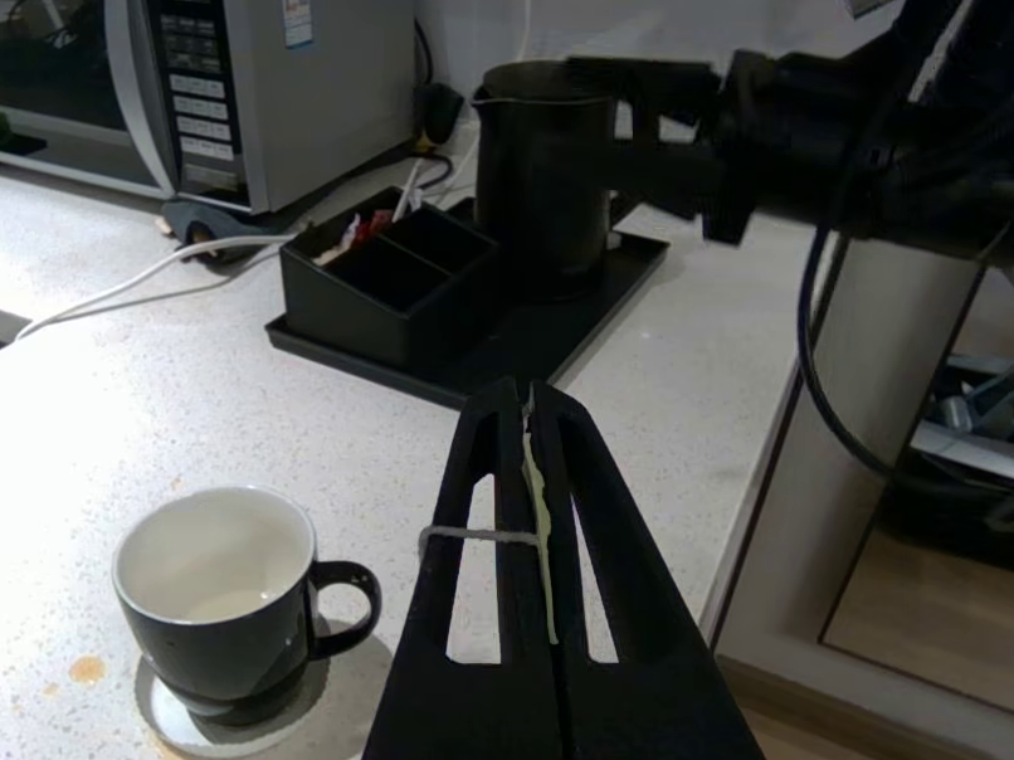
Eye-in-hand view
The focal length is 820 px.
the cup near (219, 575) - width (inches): 4
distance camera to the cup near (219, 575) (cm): 40
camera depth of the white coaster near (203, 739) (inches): 16
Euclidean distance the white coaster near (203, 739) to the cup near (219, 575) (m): 0.08
